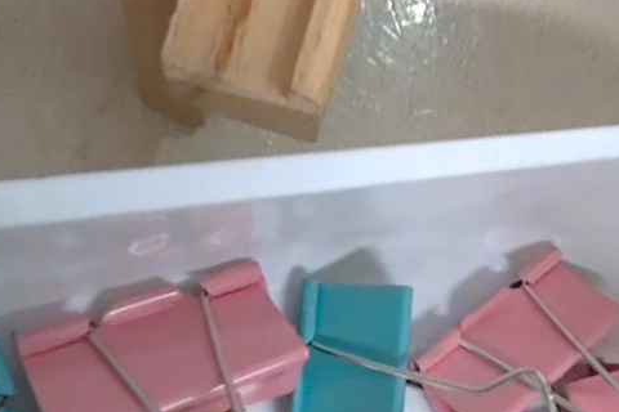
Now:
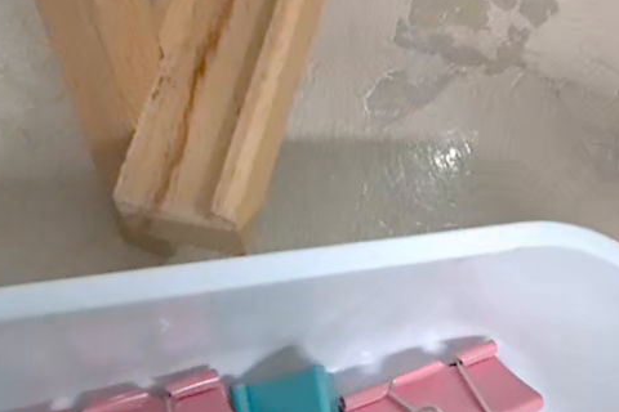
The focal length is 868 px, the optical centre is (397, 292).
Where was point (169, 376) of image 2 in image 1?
[205, 270]
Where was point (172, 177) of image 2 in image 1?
[236, 37]
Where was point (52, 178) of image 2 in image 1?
[57, 20]
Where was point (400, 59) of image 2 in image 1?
out of view
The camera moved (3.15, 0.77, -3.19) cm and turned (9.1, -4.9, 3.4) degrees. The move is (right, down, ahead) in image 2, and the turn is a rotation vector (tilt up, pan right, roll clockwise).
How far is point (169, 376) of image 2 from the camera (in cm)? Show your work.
Same point in image 1: (205, 270)
Lens distortion: small
With the camera's turn undone = (205, 270) rotated by (-9.1, 4.9, -3.4) degrees = (283, 417)
Disparity in x = 283 - 169 = 114 px
Pixels from centre = 283 - 397 = -114 px
Depth = (focal length * move right - pixels from centre * move ahead) / disparity = (868 * 3.15 - (-114) * (-3.19)) / 114 = (2734.2 - 363.66) / 114 = 2370.54 / 114 = 20.8 cm
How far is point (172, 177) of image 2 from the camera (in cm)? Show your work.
Same point in image 1: (236, 37)
Lens distortion: small, but non-square pixels can throw off triangulation
Depth ~ 18.0 cm
